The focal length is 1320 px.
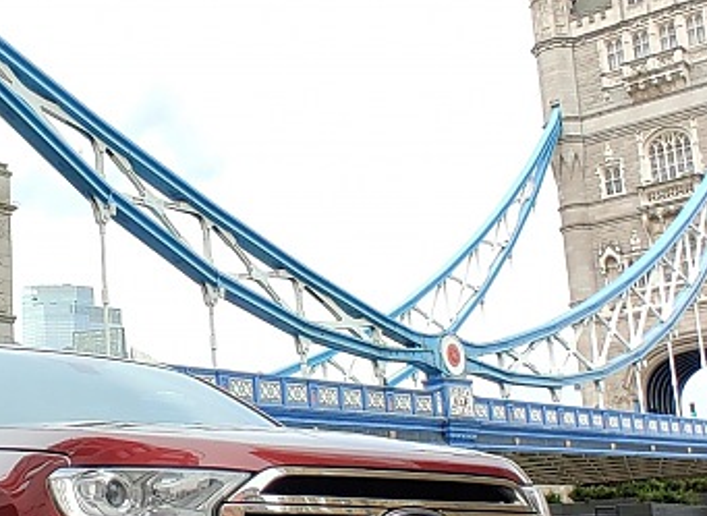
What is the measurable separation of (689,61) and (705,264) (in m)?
14.5

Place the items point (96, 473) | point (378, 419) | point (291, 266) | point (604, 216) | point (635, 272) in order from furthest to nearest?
point (604, 216) > point (635, 272) > point (291, 266) > point (378, 419) > point (96, 473)

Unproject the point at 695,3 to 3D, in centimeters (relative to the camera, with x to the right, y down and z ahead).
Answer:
(1701, -1278, 6964)

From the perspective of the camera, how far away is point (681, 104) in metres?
67.4

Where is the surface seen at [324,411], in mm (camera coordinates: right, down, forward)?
(-599, 3119, 26867)

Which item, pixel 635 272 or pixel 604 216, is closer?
pixel 635 272

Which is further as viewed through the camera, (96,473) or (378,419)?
(378,419)

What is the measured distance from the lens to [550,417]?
35.2m

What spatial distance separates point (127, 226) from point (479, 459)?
26546 mm

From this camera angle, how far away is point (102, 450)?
3.47m

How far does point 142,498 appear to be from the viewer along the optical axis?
3.41m

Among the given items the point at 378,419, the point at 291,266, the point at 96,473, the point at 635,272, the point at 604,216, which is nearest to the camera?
the point at 96,473

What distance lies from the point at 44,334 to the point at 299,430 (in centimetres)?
2993

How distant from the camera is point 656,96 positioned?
67742 mm

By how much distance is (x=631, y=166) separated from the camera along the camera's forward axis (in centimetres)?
6780

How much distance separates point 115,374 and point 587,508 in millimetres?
14000

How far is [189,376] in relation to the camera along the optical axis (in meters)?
5.51

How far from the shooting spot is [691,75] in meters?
67.7

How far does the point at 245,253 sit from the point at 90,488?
3086 centimetres

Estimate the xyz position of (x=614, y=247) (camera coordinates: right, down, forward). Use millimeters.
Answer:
(12754, -469, 67444)

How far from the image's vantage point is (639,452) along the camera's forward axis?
39.1 meters

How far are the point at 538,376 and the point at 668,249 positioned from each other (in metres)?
14.4

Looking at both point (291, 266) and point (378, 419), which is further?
point (291, 266)
